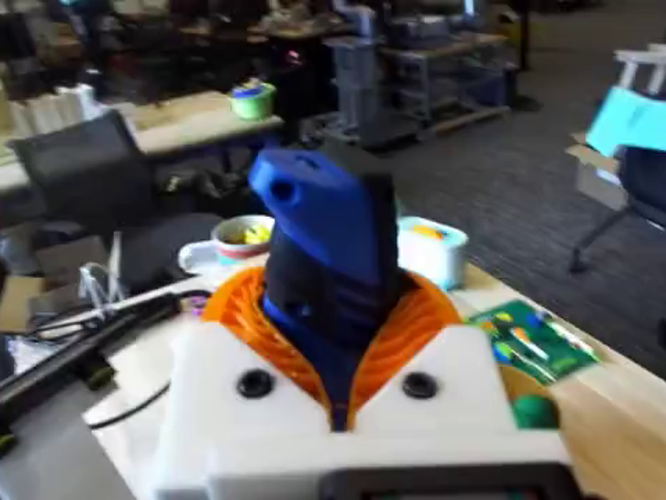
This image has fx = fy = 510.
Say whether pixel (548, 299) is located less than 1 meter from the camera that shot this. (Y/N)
N

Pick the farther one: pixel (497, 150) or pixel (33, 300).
pixel (497, 150)

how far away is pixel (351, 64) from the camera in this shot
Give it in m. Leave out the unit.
3.67

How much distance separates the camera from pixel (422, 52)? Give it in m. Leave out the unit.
3.86

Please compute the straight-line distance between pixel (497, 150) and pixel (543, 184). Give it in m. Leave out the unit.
0.57

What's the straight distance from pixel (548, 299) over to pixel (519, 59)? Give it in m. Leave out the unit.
3.50

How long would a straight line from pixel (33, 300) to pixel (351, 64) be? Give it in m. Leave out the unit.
3.11

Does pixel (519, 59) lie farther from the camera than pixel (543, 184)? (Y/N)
Y

